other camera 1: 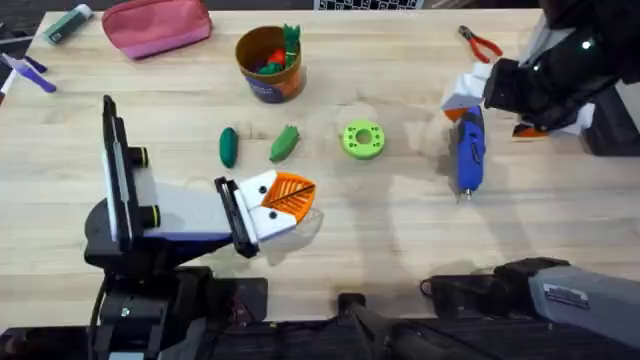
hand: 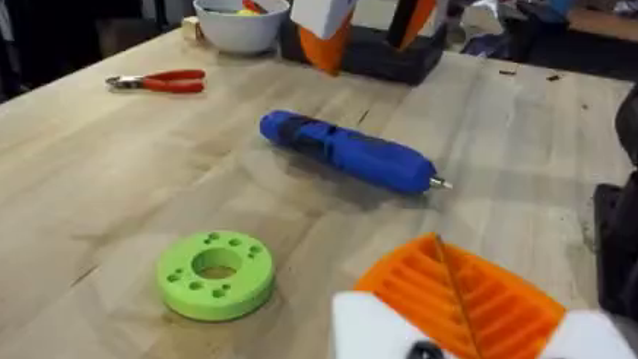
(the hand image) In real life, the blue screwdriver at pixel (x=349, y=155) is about 21.3 cm long.
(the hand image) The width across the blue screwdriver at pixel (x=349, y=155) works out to 4.6 cm.
